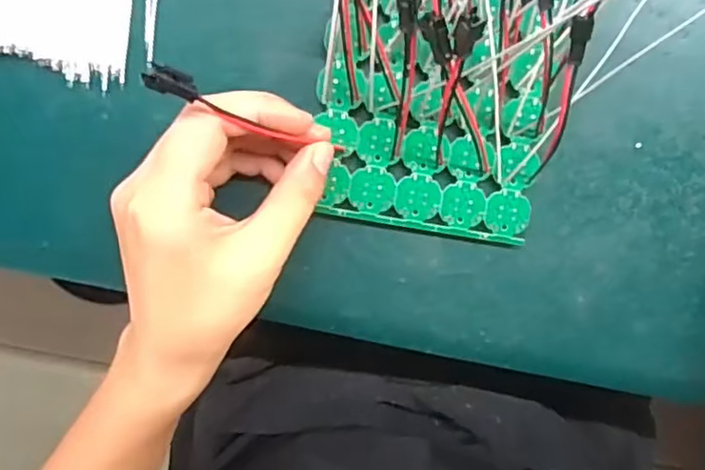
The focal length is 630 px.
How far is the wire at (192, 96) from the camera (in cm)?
24.8
